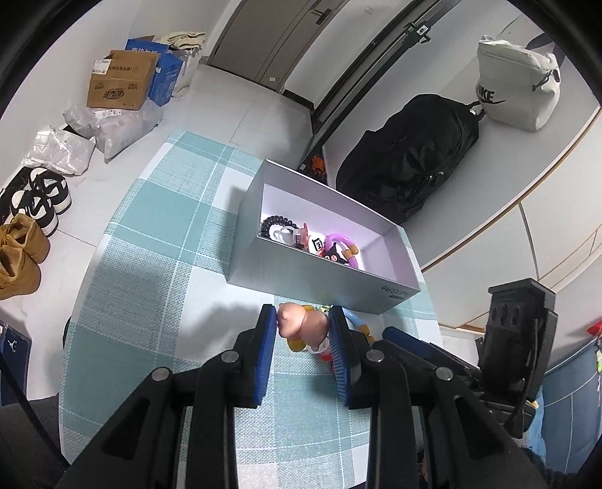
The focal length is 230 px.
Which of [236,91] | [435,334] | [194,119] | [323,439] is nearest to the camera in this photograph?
[323,439]

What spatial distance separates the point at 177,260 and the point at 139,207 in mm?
63

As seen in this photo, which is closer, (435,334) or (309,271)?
(309,271)

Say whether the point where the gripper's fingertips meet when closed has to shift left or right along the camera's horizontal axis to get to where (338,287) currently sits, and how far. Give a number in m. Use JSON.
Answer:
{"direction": "right", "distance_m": 0.033}

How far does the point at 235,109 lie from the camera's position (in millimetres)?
1277

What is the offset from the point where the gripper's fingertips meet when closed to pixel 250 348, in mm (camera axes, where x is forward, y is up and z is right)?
(-47, -1, -19)

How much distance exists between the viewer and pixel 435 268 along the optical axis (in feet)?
1.764

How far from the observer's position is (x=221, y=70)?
1.657 meters

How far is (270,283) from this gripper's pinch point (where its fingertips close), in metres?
0.059

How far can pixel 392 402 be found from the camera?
5.4 cm

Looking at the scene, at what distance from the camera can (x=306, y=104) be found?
205.9 cm

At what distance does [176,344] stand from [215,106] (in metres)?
1.519

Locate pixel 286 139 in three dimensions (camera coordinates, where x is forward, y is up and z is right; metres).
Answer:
(1.368, 0.759, -0.090)

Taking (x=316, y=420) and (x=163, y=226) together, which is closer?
(x=316, y=420)

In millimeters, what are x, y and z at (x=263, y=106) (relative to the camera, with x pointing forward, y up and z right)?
(1526, 1180, -292)

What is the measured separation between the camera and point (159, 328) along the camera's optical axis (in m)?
0.130

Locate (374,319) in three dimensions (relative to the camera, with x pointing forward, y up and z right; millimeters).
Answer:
(251, -72, 85)

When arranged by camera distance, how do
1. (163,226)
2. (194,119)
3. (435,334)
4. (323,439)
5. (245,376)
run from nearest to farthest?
1. (245,376)
2. (323,439)
3. (163,226)
4. (435,334)
5. (194,119)

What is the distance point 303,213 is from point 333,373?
16.6 centimetres

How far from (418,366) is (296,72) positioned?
99.16 inches

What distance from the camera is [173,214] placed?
0.597ft

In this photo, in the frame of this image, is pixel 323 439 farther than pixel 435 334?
No

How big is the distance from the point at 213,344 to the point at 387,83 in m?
1.325

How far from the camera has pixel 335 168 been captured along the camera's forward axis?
1147mm

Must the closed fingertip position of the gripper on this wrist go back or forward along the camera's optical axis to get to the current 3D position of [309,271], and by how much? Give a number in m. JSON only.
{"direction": "forward", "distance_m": 0.041}

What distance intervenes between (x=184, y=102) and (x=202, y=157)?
1268 mm

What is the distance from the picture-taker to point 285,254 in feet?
0.504
